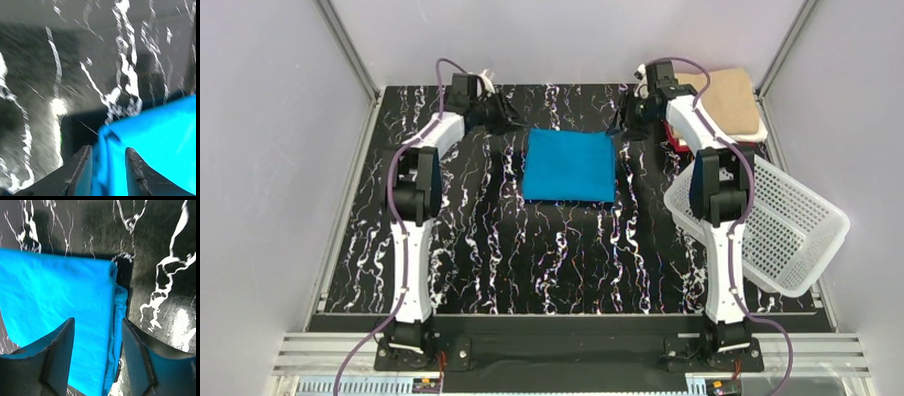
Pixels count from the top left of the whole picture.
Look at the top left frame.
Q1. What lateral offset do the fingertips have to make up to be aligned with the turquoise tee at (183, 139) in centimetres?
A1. right 8.4

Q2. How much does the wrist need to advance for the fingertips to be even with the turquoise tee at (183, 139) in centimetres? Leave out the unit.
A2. 7.9

